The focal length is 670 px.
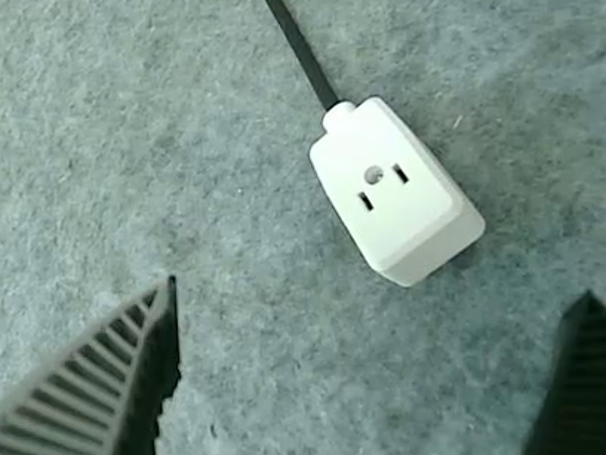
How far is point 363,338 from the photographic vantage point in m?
0.198

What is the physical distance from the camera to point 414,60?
0.207m

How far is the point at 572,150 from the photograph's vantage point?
18.0 cm

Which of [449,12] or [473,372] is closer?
[473,372]

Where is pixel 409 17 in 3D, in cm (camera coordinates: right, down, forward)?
(3.4, -6.7, 21.1)

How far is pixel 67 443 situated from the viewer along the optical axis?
8.4 cm

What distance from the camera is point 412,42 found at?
0.686ft

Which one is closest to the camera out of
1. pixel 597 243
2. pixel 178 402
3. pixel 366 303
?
pixel 597 243

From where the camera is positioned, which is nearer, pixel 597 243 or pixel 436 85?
pixel 597 243

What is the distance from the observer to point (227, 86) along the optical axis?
9.55 inches

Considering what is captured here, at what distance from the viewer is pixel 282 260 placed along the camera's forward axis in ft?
0.710

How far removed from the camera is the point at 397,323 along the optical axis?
0.636 feet

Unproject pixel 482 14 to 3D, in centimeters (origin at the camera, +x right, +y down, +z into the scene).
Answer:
(5.3, -6.3, 20.0)

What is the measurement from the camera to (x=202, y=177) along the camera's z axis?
0.240 meters

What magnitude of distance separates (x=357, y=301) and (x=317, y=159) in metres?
0.044

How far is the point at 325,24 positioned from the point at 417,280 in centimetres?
9.4

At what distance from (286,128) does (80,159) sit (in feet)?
0.331

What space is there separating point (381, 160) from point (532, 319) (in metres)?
0.055

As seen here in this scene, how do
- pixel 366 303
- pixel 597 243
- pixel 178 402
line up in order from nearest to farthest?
pixel 597 243 → pixel 366 303 → pixel 178 402

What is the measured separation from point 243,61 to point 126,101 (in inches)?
2.29

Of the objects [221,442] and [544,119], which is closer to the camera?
[544,119]

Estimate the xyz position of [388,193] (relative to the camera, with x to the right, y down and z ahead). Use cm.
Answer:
(2.3, -0.9, 17.9)

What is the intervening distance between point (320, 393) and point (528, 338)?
2.38 inches
